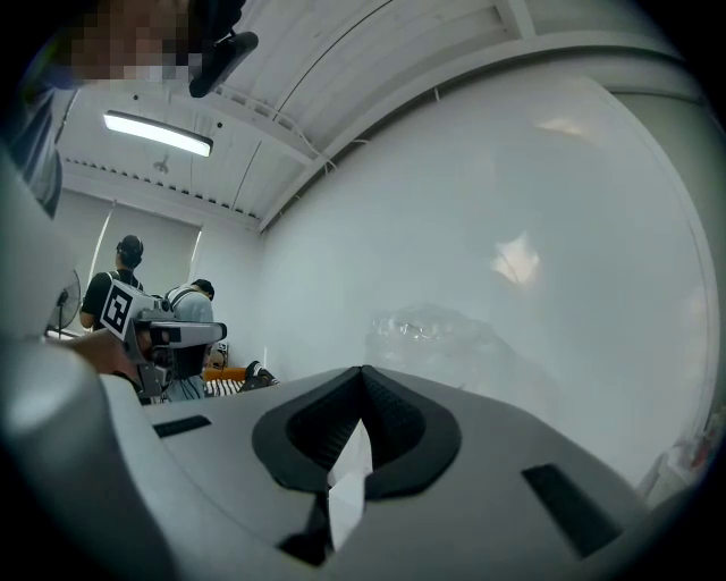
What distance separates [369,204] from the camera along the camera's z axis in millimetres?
1038

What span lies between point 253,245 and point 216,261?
2.221 ft

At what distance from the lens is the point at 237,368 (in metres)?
1.761

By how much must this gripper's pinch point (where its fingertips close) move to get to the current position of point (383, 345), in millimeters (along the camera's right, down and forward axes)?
(55, 86, 275)

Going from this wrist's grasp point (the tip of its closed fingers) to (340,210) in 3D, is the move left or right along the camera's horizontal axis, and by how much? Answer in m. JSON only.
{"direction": "left", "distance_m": 0.164}

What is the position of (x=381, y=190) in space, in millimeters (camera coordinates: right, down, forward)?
(116, -595, 988)

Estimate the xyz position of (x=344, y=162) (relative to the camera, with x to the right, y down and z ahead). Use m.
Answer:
(-0.176, -1.139, 1.392)

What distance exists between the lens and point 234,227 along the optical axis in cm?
234.9

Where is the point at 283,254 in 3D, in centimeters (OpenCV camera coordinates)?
(-93.3, -35.5, 187.4)

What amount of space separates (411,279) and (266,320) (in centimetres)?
179.5

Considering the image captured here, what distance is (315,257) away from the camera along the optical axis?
1334 mm

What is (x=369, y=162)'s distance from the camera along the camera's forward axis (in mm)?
1139

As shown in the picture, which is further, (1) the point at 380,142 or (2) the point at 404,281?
(1) the point at 380,142

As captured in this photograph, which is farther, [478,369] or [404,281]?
[404,281]

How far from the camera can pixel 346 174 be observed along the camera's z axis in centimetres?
131.6

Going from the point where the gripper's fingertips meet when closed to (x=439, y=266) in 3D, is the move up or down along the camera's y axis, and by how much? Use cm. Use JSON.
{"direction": "up", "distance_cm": 13.1}

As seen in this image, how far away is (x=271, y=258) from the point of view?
7.036ft

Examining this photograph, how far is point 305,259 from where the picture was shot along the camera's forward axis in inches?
56.91

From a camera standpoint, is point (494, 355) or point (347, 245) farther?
point (347, 245)

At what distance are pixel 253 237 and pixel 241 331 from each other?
1.560 m

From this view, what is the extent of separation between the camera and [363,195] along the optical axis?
109.6 cm

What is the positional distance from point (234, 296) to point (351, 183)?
2.255 m

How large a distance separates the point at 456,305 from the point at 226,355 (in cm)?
264.1

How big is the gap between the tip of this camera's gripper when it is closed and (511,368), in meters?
0.609

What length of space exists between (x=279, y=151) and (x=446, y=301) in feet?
6.759

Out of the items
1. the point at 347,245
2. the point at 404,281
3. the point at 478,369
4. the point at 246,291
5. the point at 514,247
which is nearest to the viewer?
the point at 478,369

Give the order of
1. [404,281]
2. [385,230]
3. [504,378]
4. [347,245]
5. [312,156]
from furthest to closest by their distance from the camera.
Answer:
[312,156], [347,245], [385,230], [404,281], [504,378]
